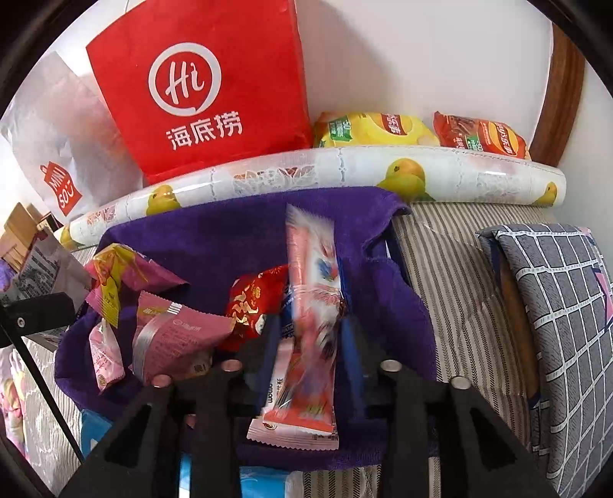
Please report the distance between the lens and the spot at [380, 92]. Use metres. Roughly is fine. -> 0.27 m.
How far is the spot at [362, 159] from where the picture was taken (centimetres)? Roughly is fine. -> 20 cm.
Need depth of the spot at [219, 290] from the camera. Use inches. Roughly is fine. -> 7 in.
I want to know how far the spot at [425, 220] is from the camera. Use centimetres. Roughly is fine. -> 22 cm.
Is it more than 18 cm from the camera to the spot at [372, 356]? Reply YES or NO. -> NO.
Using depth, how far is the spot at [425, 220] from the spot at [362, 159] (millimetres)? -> 91 mm.
